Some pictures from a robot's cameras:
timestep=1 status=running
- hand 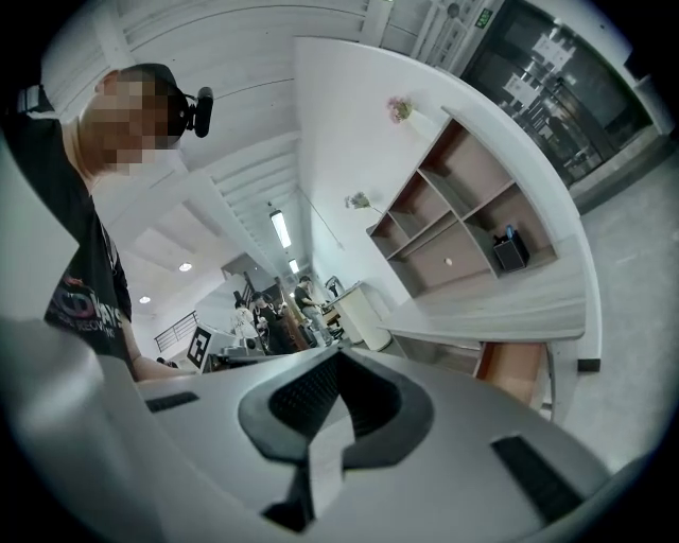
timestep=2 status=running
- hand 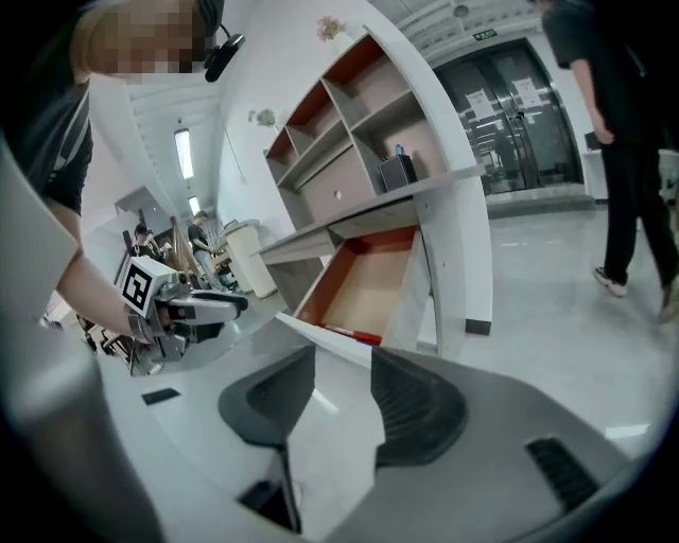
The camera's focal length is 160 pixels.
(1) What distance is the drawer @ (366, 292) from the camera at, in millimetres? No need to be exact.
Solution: 220
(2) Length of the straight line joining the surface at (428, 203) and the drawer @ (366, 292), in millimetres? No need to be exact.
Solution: 137
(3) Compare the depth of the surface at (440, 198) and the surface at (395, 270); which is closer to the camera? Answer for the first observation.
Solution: surface at (440, 198)
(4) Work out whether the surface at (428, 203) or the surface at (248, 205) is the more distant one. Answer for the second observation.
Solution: surface at (248, 205)
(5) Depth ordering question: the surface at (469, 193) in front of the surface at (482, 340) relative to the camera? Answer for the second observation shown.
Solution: Yep
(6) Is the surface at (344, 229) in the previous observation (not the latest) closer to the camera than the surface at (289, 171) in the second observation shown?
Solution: Nope
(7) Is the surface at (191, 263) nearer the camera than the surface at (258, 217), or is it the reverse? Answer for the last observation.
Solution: surface at (258, 217)
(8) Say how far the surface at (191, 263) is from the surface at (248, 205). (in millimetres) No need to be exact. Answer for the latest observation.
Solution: 1886
